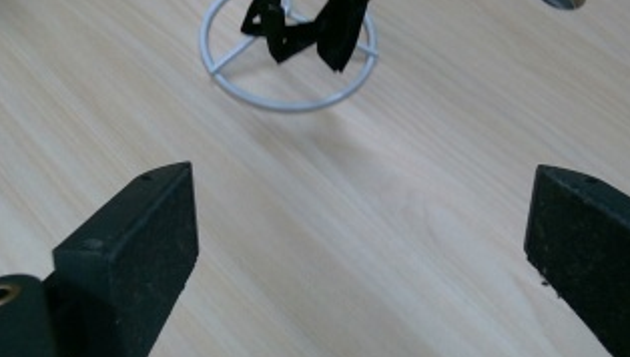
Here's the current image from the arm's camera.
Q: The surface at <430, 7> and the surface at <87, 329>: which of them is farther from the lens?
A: surface at <430, 7>
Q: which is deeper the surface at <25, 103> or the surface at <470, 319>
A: surface at <25, 103>
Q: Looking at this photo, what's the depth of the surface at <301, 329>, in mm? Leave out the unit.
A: 251
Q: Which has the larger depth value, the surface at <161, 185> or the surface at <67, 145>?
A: surface at <67, 145>
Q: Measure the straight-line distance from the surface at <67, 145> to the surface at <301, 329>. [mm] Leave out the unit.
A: 193
